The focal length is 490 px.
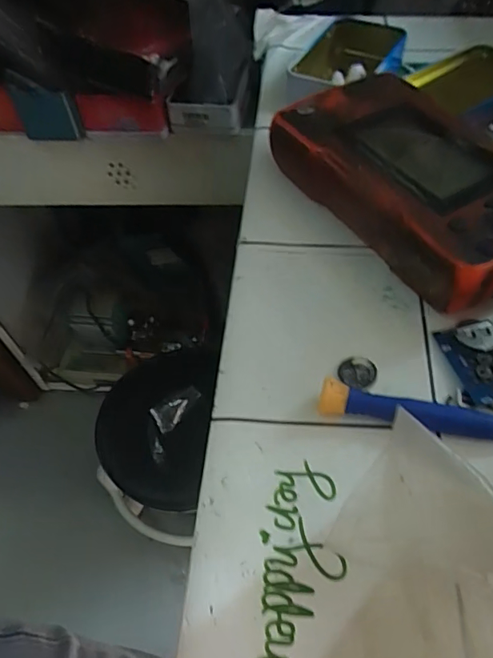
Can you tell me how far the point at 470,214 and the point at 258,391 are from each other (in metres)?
0.137

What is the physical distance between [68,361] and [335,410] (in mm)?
945

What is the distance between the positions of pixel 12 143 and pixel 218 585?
2.113ft

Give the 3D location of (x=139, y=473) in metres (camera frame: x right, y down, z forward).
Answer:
(-0.166, 0.226, 0.745)

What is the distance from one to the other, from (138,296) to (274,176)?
0.762 metres

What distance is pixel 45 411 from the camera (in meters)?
1.102

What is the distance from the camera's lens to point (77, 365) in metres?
1.053

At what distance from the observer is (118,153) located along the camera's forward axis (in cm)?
65.6

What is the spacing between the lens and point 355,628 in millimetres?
161

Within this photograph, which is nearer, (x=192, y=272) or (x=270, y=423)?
(x=270, y=423)

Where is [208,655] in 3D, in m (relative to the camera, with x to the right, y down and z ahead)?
(-0.014, 0.116, 0.159)

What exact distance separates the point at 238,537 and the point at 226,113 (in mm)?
531

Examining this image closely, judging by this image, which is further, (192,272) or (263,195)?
(192,272)

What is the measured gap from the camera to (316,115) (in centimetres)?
31.6

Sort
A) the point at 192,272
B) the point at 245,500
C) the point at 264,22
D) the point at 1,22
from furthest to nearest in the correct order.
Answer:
the point at 192,272
the point at 1,22
the point at 264,22
the point at 245,500

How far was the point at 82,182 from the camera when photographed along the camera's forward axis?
27.40 inches

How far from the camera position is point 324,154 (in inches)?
11.30

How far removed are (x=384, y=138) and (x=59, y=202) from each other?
0.557 meters

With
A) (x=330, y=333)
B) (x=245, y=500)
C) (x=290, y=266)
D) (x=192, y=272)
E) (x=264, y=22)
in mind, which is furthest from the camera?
(x=192, y=272)

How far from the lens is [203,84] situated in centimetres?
62.2

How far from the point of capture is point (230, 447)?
0.213m

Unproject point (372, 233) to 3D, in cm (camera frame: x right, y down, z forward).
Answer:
(7.1, -5.1, 28.0)
